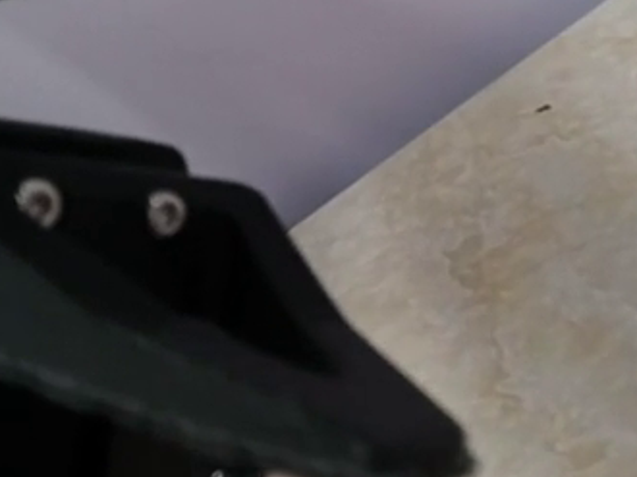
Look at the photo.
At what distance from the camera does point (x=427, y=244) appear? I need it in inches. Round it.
25
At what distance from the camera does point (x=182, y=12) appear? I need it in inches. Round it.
29
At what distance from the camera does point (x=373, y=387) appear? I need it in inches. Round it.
4
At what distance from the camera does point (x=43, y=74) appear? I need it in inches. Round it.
30
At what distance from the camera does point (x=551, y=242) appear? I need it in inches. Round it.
21
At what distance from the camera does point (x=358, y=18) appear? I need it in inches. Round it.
30
